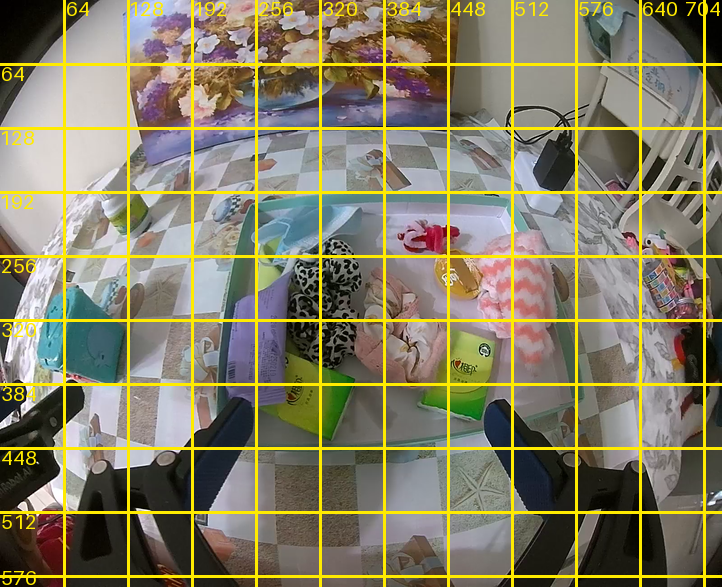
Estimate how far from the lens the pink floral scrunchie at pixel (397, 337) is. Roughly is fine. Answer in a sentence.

It's roughly 204 mm from the lens.

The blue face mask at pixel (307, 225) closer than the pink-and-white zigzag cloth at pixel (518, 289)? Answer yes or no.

no

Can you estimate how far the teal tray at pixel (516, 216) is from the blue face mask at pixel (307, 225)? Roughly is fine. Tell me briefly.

Close to 230 mm.

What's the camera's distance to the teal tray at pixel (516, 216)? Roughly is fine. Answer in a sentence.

The depth is 268 mm.

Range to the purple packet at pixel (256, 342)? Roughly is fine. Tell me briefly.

Approximately 183 mm.

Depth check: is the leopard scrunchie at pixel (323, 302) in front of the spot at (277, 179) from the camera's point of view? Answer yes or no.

yes

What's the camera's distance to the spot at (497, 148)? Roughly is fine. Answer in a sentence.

It's 382 mm away.

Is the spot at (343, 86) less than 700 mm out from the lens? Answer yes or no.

yes

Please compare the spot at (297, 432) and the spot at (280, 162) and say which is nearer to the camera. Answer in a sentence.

Pretty sure it's the spot at (297, 432).

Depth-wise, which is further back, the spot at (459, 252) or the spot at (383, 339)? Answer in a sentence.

That would be the spot at (459, 252).

